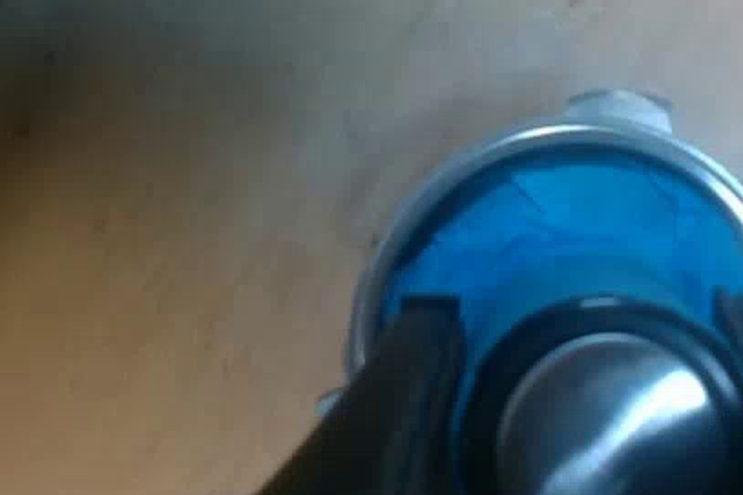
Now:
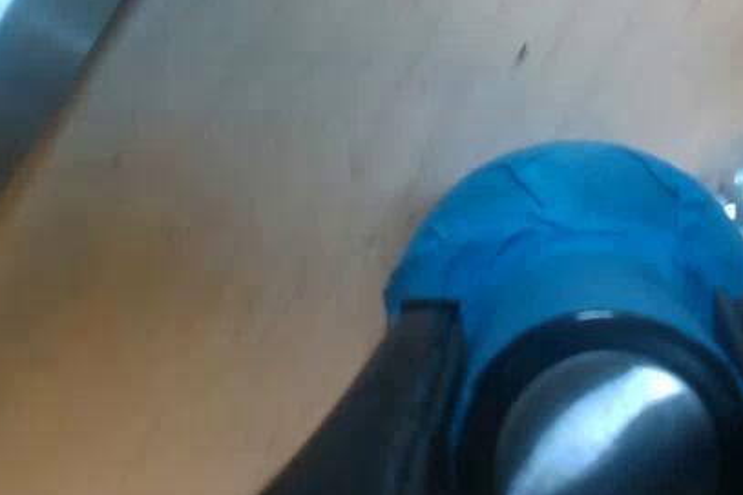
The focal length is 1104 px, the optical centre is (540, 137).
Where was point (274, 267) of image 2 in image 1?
[244, 271]
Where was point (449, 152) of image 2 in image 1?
[480, 118]
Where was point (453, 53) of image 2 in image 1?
out of view
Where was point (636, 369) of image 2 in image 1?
moved
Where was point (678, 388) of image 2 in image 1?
moved
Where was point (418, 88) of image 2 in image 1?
[440, 30]
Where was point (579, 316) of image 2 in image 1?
moved
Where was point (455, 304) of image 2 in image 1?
on the gripper
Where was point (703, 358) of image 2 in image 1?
on the gripper
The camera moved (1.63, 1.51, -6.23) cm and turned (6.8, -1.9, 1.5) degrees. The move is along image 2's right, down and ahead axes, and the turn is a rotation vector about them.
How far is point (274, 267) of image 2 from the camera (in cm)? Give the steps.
In image 1: (244, 271)
Lens distortion: small
Without the rotation = (244, 271) rotated by (-6.8, 1.9, -1.5) degrees = (282, 412)
Disparity in y = 412 - 267 = 145 px
Pixels from centre = 412 - 137 = 275 px
Depth = (focal length * move down - pixels from centre * move ahead) / disparity = (1104 * 1.51 - 275 * (-6.23)) / 145 = (1667.04 - (-1713.25)) / 145 = 3380.29 / 145 = 23.3 cm
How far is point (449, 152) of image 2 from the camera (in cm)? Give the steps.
In image 1: (480, 118)
Lens distortion: small
Without the rotation = (480, 118) rotated by (-6.8, 1.9, -1.5) degrees = (518, 250)
Disparity in y = 250 - 152 = 98 px
Pixels from centre = 250 - 137 = 113 px
Depth = (focal length * move down - pixels from centre * move ahead) / disparity = (1104 * 1.51 - 113 * (-6.23)) / 98 = (1667.04 - (-703.99)) / 98 = 2371.03 / 98 = 24.2 cm
